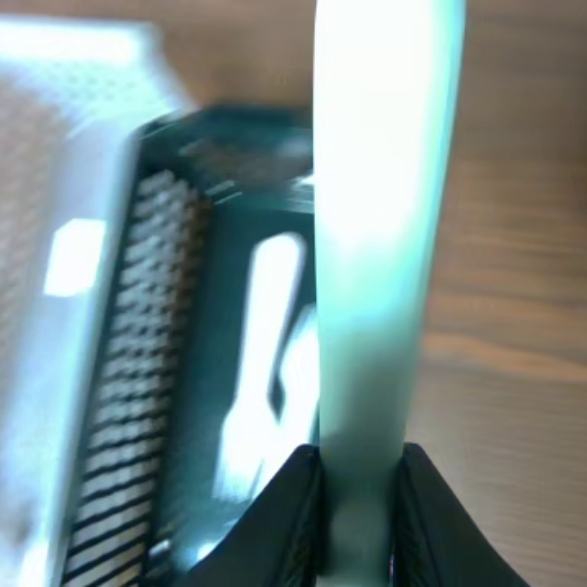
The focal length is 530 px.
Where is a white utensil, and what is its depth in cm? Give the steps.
Pixel: (250, 424)
Opposite edges: (237, 500), (283, 233)
Size in pixels = sqrt((283 - 237)**2 + (500 - 233)**2) = 271 px
Actual size ~ 16.5 cm
Distance from the camera = focal length * actual size / size in pixels = 530 * 16.5 / 271 = 32.3 cm
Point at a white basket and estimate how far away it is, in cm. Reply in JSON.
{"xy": [46, 83], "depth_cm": 32.4}
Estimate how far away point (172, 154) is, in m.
0.28
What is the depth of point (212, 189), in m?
0.33
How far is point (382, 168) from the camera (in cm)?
6.5
